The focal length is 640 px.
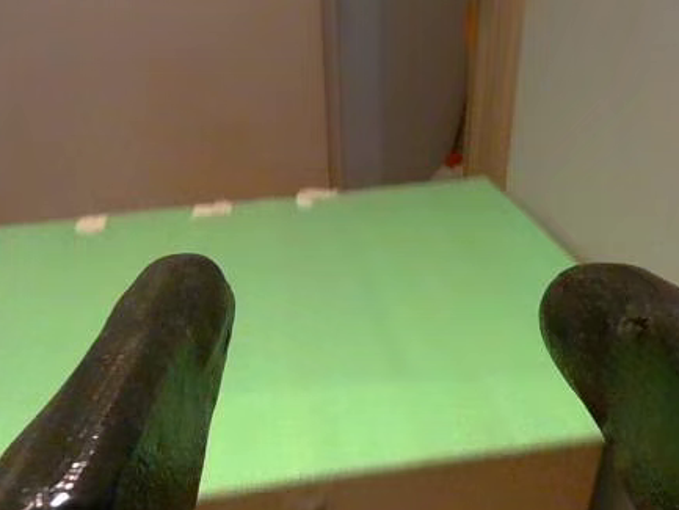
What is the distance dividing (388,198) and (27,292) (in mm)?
425

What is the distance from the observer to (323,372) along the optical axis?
1.581 feet

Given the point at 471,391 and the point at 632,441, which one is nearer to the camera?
the point at 632,441

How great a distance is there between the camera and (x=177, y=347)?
75 mm

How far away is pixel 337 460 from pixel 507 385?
14.4 centimetres

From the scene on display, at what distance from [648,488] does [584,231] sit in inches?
23.82

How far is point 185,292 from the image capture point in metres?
0.087

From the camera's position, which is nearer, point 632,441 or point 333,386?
point 632,441

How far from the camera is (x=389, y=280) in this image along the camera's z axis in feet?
1.979

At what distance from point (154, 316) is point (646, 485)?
66 mm

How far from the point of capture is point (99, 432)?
6.1 centimetres

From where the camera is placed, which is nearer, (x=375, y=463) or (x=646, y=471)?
(x=646, y=471)

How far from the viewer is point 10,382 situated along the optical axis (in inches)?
19.11

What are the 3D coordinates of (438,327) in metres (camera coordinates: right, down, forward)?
(0.084, 0.062, 0.530)

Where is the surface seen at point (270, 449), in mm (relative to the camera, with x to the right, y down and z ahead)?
(-46, 130, 416)

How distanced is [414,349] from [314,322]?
92 millimetres

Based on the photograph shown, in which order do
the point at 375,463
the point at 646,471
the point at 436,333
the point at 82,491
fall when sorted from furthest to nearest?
1. the point at 436,333
2. the point at 375,463
3. the point at 646,471
4. the point at 82,491

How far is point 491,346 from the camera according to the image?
0.508m

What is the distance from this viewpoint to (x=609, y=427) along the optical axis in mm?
86

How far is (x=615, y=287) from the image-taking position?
3.39 inches

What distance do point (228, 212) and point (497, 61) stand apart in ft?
1.850

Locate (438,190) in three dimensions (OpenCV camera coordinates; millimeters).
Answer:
(128, -82, 810)

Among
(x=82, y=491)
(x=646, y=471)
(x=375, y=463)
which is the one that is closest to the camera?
(x=82, y=491)
